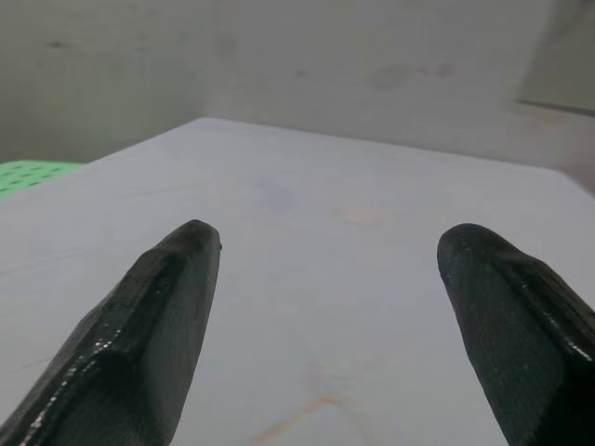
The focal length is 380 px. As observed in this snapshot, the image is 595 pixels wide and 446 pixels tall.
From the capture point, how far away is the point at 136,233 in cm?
36.6

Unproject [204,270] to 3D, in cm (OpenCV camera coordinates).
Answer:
(-2.2, 1.3, 8.8)

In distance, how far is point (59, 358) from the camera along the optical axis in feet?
0.187

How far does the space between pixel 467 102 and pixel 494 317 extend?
88.0 cm

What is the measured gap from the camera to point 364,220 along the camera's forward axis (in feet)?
1.465

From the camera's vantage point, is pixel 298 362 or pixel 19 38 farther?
pixel 19 38

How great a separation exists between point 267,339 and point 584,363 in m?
0.215

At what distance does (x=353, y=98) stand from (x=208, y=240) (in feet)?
2.739

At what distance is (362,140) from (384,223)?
463mm

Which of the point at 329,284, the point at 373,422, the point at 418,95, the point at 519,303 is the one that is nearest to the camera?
the point at 519,303

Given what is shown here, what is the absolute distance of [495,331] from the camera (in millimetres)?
75

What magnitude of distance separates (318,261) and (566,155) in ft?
2.583

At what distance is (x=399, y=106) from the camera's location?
0.856 m

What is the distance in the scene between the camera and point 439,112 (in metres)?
0.850

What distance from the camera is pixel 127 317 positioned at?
0.198 feet

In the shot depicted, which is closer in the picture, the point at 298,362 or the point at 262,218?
the point at 298,362

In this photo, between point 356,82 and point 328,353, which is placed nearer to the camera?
point 328,353

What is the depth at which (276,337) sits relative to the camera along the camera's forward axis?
0.255 meters

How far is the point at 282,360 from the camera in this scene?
0.238 m

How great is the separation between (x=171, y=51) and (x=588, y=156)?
97.9 centimetres

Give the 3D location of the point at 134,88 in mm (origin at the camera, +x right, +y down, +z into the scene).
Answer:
(-398, -315, 915)

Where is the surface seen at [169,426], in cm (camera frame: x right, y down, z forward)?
(-2.4, 4.0, 7.1)

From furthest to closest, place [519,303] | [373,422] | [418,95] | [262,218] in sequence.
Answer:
[418,95] → [262,218] → [373,422] → [519,303]
